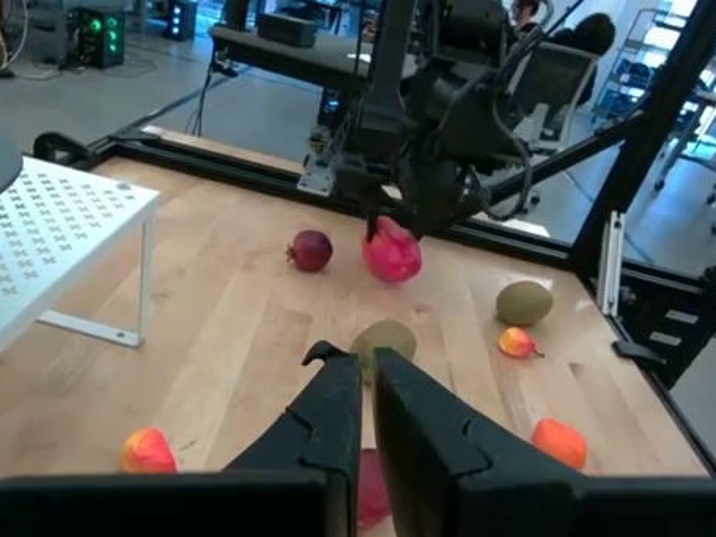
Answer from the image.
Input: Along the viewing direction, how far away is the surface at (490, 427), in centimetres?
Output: Close to 7.1 centimetres.
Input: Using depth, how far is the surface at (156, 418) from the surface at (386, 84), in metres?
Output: Best guess: 0.521 metres.
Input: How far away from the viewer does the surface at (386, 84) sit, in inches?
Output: 27.2 inches, roughly.
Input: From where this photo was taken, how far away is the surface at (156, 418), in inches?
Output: It's 14.0 inches away.
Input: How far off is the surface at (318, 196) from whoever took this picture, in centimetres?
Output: Maybe 76.8 centimetres.
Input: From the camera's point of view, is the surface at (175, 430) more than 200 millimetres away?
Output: Yep.
